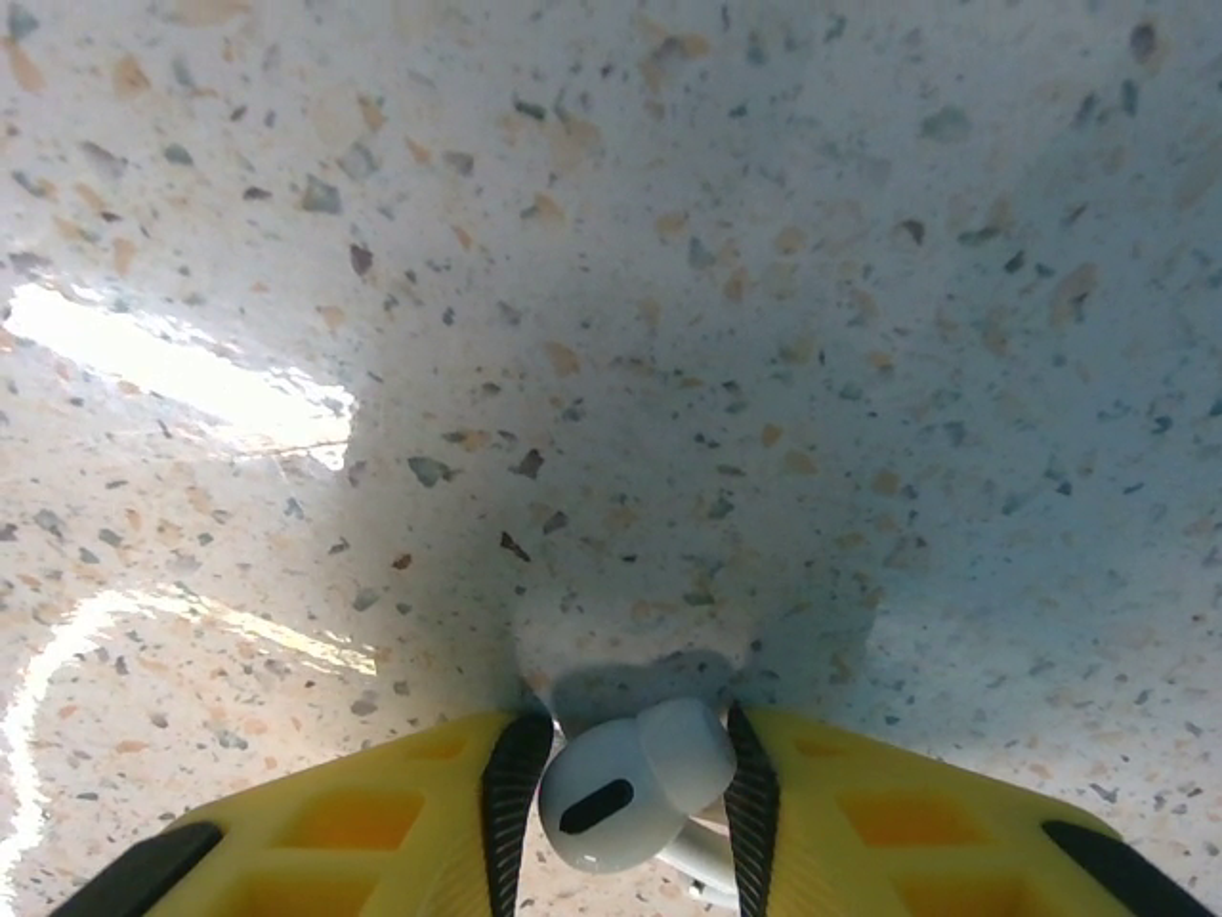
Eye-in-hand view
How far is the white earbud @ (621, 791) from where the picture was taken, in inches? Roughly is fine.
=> Around 3 in
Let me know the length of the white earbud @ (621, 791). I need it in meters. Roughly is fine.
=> Around 0.02 m
